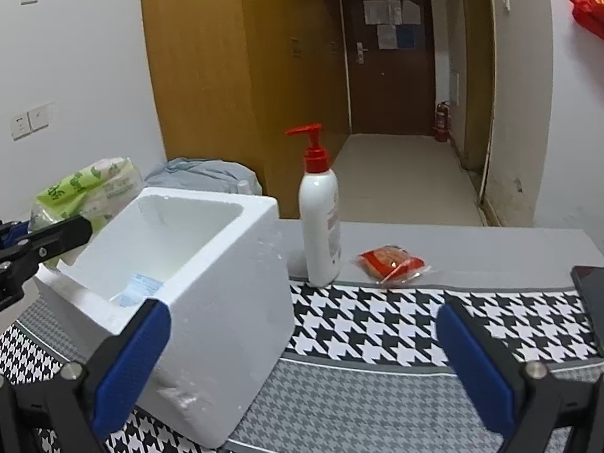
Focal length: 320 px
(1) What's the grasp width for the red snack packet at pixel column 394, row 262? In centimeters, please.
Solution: 7.4 cm
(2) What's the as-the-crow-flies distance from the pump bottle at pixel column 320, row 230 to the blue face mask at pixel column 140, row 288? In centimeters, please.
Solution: 20.6 cm
